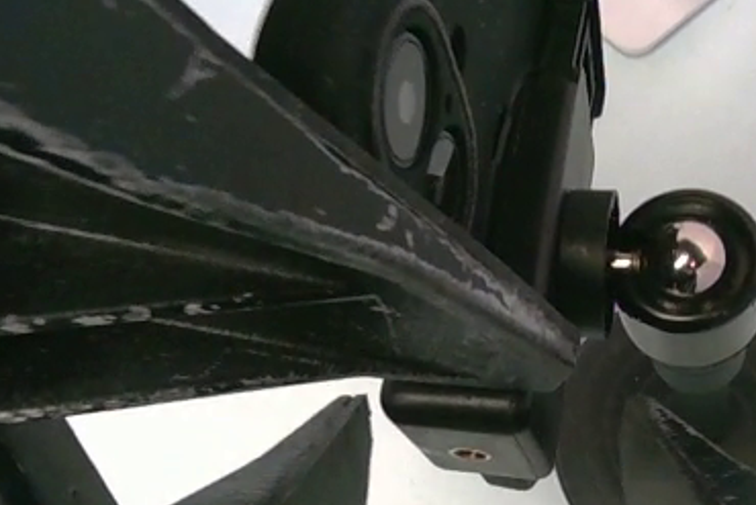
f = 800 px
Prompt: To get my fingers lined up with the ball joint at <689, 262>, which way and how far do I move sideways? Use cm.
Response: Right by 3.4 centimeters.

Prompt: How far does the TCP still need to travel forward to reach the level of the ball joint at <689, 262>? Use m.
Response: 0.013 meters.

